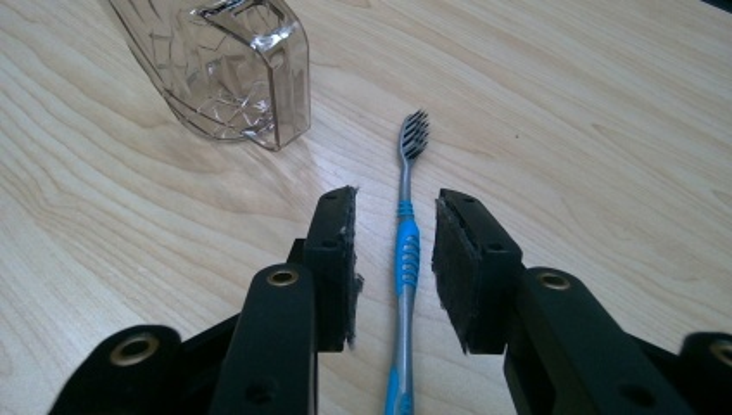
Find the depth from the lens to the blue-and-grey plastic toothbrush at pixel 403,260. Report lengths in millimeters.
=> 178 mm
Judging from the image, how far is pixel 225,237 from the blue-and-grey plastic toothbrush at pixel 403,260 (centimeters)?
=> 9 cm
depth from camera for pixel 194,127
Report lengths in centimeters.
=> 21 cm
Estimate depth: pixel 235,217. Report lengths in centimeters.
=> 20 cm
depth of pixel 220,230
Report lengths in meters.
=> 0.19 m
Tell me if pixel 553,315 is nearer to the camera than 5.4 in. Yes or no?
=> yes
